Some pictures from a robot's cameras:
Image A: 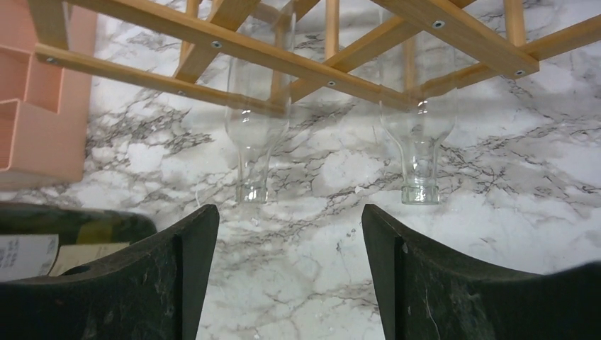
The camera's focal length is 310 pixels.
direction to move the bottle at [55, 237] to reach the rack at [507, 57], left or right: right
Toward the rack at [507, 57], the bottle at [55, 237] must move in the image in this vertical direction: up.
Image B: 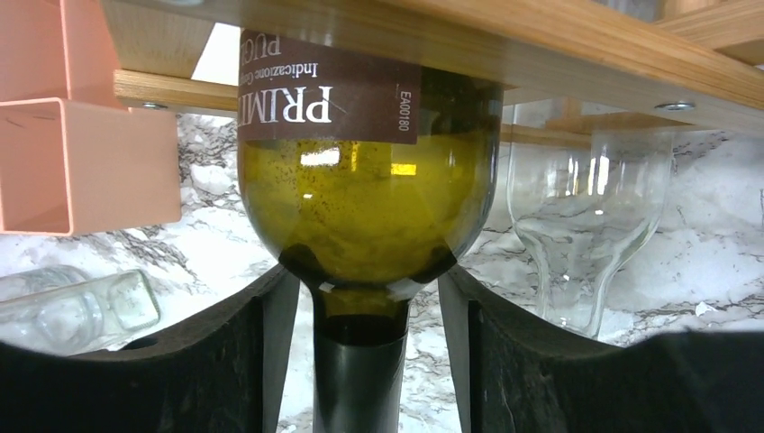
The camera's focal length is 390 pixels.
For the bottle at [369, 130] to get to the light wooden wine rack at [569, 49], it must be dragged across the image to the right.
